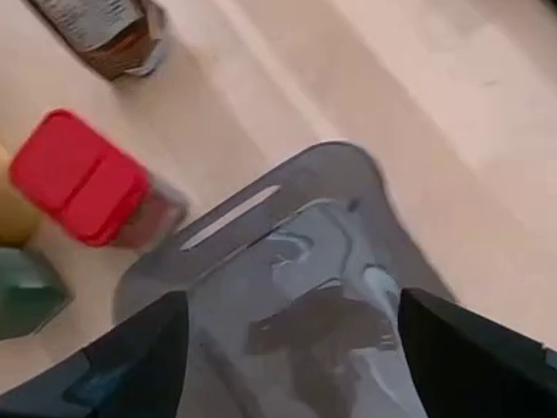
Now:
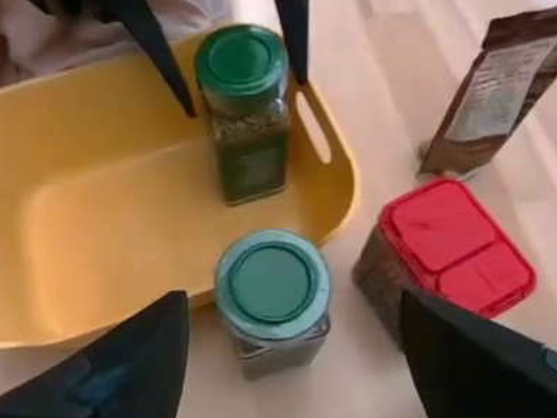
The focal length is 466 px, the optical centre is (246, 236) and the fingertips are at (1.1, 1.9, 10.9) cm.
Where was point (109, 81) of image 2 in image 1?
out of view
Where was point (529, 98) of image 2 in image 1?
out of view
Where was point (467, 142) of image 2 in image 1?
[106, 45]
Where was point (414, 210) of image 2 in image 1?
[30, 160]
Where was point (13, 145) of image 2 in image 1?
out of view
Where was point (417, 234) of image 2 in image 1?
[36, 182]
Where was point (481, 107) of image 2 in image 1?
[81, 13]
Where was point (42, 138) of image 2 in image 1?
out of view
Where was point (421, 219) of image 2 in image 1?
[38, 165]
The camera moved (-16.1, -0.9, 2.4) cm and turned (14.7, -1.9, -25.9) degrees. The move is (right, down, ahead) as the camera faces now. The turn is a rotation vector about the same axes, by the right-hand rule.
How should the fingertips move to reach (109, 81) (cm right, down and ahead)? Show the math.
In image 1: out of view, so can't triangulate
Depth ~ 26.2 cm
Right of the camera = (x - centre x) * depth / focal length = (109 - 246) * 26.2 / 466 = -7.7 cm
Down from the camera = (y - centre y) * depth / focal length = (81 - 236) * 26.2 / 466 = -8.7 cm
From the fingertips = (right, down, depth) - fingertips = (-7.7, -8.7, 26.2) - (1.1, 1.9, 10.9) = (-8.8, -10.6, 15.3) cm
Between the fingers? no
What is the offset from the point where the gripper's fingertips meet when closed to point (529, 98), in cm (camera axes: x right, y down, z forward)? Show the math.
In image 1: out of view, so can't triangulate
Depth ~ 25.3 cm
Right of the camera ~ 15.5 cm
Down from the camera ~ -7.6 cm
From the fingertips = (right, down, depth) - fingertips = (15.5, -7.6, 25.3) - (1.1, 1.9, 10.9) = (14.4, -9.5, 14.4) cm
Between the fingers? no
